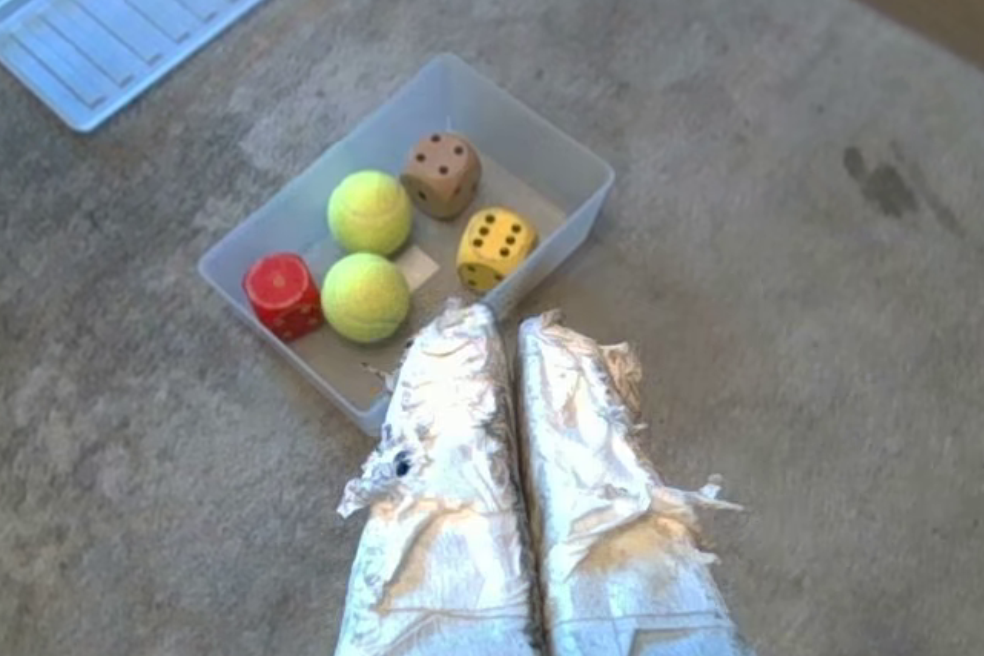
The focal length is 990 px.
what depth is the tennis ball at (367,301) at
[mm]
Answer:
Somewhere near 718 millimetres.
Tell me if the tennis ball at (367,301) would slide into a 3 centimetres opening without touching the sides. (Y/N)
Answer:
N
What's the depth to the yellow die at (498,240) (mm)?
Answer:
Somewhere near 738 millimetres.
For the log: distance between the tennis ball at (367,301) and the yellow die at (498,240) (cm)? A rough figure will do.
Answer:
Around 11 centimetres.
